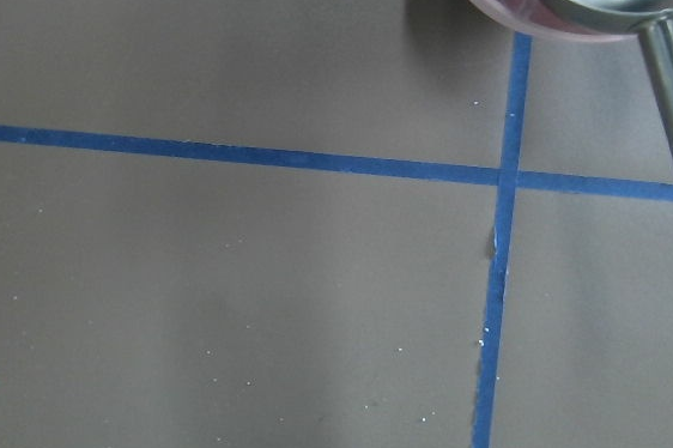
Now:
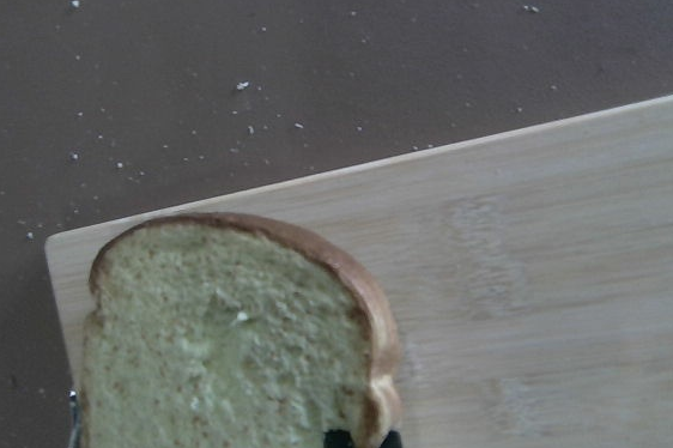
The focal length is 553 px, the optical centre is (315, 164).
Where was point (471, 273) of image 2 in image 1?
out of view
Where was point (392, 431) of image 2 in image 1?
out of view
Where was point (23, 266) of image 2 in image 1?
out of view
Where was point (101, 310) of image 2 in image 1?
out of view
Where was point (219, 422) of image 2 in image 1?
out of view
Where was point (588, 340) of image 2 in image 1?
out of view
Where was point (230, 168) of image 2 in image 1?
out of view
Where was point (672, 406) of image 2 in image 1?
out of view
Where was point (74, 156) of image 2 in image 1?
out of view
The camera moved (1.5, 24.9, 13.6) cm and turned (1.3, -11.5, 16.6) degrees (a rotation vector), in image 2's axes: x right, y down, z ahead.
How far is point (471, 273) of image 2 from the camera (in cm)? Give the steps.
Same point in image 1: out of view, so can't triangulate
Depth by eye ≈ 17.6 cm
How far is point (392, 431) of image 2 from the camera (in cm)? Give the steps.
Same point in image 1: out of view, so can't triangulate
Depth by eye ≈ 14.0 cm
